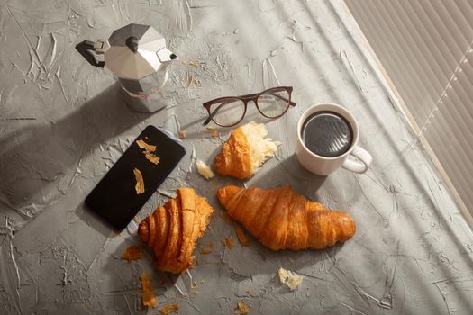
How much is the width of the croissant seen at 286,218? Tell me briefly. About 7.9 cm across.
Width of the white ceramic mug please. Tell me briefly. It measures about 10.5 cm.
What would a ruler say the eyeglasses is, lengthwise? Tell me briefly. around 12.9 cm
